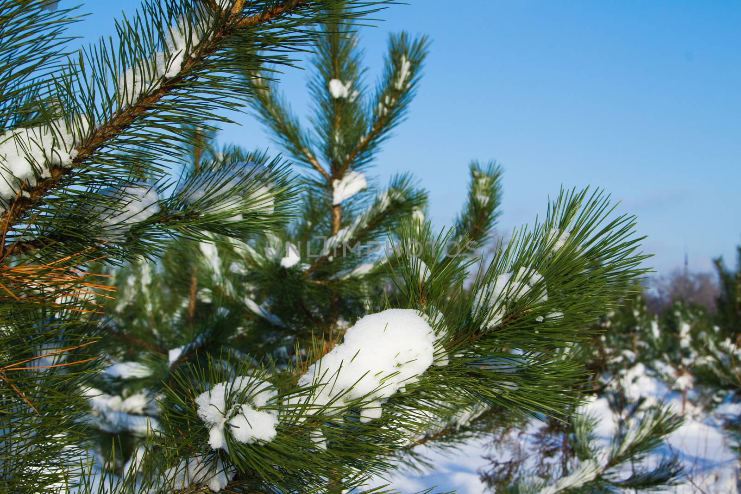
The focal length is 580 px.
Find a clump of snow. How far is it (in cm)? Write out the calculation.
Location: (373, 362)
Opposite edges: (309, 411), (429, 325)
Size in the image = √((429 − 309)² + (411 − 325)²) = 148 px
True size ≈ 15.0 cm
Depth = focal length × true size / size in the image = 580 × 15.0 / 148 = 58.8 cm
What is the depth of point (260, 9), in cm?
58.5
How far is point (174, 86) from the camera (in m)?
0.588
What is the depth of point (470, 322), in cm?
59.4
